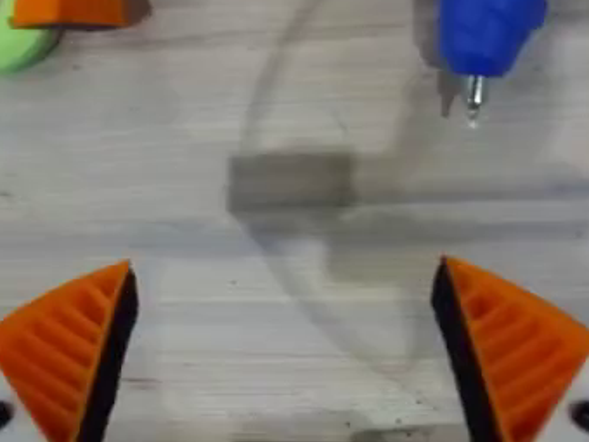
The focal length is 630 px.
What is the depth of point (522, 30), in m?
0.279
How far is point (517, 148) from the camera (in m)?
0.332
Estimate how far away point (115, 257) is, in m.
0.379
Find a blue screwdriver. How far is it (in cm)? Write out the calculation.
Location: (487, 9)
Opposite edges: (435, 33), (530, 36)
Span in the image = √((530 - 435)² + (36 - 33)²) = 95 px
True span ≈ 4.1 cm
Distance from the camera = focal length · true span / span in the image = 630 · 4.1 / 95 = 27.2 cm
